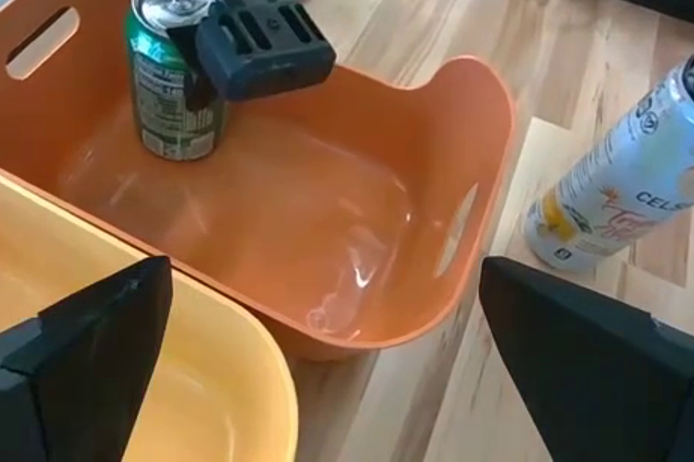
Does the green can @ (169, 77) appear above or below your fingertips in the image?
Above.
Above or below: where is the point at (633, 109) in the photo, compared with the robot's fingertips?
Above.
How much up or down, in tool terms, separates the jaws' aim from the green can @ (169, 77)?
Up by 24 millimetres.
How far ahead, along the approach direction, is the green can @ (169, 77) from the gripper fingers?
189 millimetres.
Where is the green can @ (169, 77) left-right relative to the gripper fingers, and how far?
Left by 79 millimetres.
